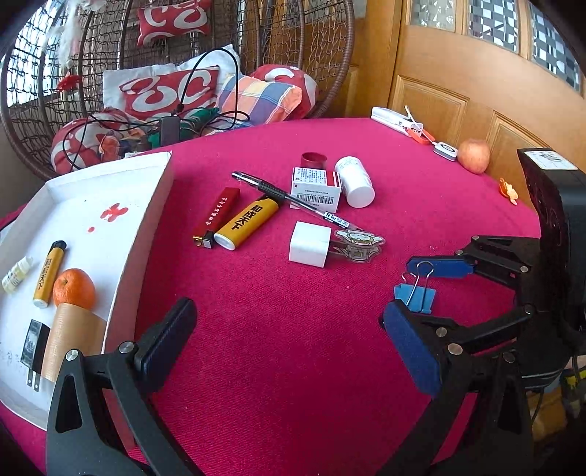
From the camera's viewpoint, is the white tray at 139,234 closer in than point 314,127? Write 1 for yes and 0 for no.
1

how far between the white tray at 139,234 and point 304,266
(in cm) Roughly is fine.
13 cm.

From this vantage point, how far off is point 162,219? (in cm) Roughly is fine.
21 cm.

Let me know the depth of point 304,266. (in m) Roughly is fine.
0.18 m.

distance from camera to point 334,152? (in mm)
350 mm.

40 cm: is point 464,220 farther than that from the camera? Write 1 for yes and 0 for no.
0

